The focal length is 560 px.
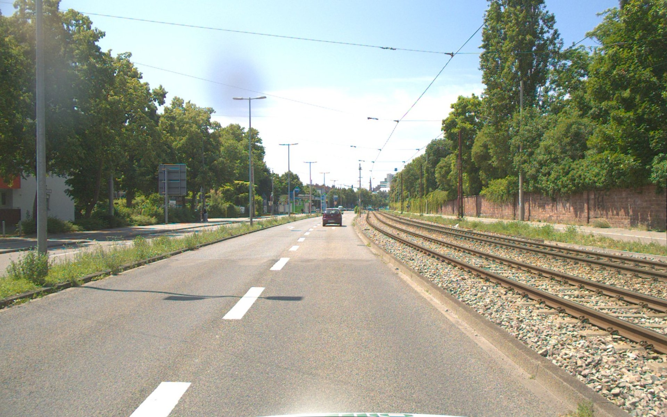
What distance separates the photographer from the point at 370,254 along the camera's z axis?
19.0m

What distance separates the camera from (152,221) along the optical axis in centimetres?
5342

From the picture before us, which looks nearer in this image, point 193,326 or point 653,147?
point 193,326

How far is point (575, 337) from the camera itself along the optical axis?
614cm

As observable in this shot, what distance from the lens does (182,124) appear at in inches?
2798

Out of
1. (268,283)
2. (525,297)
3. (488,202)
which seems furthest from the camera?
(488,202)

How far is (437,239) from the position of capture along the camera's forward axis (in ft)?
86.2

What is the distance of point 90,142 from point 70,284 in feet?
89.0

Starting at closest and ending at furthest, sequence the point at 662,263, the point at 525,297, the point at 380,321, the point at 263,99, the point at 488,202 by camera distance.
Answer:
the point at 380,321 < the point at 525,297 < the point at 662,263 < the point at 263,99 < the point at 488,202

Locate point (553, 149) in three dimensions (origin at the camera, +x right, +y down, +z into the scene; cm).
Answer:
(1394, -347, 3651)

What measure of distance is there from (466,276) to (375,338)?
5.19m

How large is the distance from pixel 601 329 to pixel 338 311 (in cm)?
365

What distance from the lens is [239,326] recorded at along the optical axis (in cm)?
739

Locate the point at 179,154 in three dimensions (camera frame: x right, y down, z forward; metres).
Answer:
(-20.24, -6.08, 71.29)

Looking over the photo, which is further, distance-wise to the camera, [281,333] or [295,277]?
[295,277]

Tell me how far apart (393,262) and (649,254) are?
6958mm

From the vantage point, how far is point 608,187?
2865cm

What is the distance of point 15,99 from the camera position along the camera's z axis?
31.9 m

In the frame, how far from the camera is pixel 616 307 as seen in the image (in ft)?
27.3

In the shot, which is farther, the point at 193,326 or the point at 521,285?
the point at 521,285

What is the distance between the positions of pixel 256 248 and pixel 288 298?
12453 millimetres

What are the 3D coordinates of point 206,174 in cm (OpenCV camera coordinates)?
(-1629, -358, 6891)

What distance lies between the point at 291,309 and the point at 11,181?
116 feet
